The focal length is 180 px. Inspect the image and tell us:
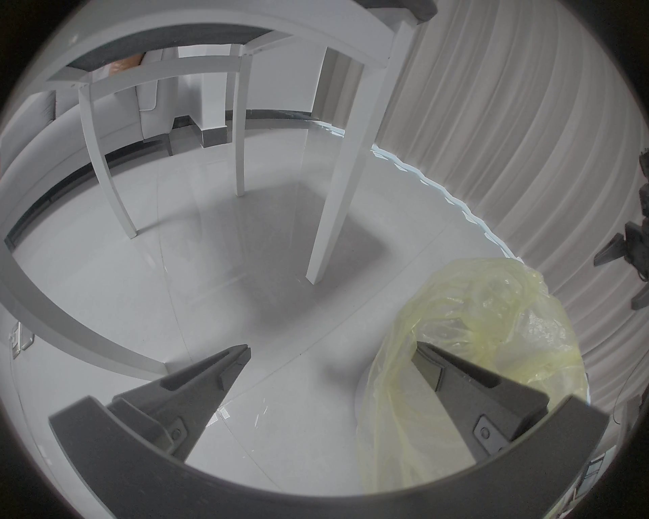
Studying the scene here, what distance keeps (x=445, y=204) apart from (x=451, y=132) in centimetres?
50.4

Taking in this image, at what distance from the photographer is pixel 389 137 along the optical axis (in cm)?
117.1

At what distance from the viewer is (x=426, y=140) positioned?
100.3 cm

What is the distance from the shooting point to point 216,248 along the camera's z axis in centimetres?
36.1

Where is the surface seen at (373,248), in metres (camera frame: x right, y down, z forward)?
(0.136, -0.033, 0.484)

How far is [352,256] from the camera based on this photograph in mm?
442

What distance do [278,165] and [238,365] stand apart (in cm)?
78.8

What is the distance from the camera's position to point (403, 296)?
0.40 metres

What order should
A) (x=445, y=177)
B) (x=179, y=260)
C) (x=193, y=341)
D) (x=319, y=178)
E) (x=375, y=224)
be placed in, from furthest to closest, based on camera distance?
(x=445, y=177)
(x=319, y=178)
(x=375, y=224)
(x=179, y=260)
(x=193, y=341)

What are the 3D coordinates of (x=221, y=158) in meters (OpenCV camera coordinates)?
(-0.465, -0.457, 0.645)

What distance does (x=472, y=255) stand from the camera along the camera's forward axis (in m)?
0.64

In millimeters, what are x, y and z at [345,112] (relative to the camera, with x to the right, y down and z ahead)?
(194, -1378, 1319)

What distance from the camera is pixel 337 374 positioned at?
10.35 inches

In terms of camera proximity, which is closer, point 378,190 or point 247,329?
point 247,329

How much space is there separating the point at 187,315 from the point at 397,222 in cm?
66.7

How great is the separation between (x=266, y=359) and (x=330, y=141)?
139.1cm

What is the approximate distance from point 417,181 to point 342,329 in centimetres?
119.1

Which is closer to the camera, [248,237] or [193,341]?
[193,341]

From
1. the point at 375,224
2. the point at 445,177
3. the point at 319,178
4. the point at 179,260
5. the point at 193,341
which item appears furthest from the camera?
the point at 445,177

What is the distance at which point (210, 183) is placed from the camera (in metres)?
0.51

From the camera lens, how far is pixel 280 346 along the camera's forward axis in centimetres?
27.2

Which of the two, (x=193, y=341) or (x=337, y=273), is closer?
(x=193, y=341)

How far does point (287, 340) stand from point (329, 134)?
1.64 metres
